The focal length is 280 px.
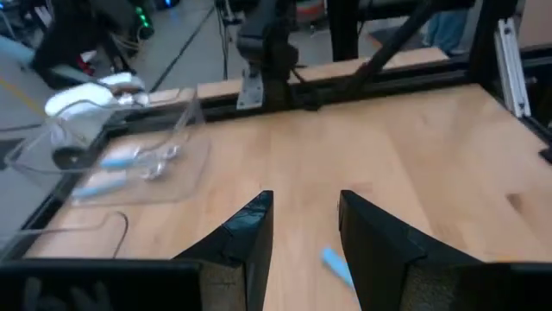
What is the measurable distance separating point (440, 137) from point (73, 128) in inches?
24.52

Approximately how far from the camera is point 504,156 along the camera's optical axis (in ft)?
1.19

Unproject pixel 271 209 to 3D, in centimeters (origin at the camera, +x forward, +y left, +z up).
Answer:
(9.0, 0.2, -1.6)

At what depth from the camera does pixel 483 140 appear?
391mm

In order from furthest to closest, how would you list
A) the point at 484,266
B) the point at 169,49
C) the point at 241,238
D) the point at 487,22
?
the point at 169,49
the point at 487,22
the point at 241,238
the point at 484,266

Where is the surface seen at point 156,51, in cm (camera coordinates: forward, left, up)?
(372.5, 162.9, 142.8)

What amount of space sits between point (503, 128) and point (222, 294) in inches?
19.48

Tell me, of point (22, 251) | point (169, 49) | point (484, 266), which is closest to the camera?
point (484, 266)

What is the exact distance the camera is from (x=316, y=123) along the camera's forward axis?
49.3cm

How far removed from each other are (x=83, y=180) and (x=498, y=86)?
28.75 inches

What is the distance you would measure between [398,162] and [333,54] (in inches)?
22.59

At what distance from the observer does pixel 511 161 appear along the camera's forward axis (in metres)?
0.35

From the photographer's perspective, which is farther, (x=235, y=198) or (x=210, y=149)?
(x=210, y=149)

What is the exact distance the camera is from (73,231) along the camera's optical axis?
40.3cm

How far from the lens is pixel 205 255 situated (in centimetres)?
6.0

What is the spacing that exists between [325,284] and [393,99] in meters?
0.36

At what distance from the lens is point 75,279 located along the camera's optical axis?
0.04 metres

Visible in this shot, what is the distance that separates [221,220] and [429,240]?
12.94 inches

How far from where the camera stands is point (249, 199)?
0.39m

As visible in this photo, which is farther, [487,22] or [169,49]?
[169,49]

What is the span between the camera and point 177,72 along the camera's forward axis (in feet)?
9.96

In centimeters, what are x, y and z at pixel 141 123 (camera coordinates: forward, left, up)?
(57.5, 28.1, 7.2)

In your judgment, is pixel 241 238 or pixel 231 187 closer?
pixel 241 238
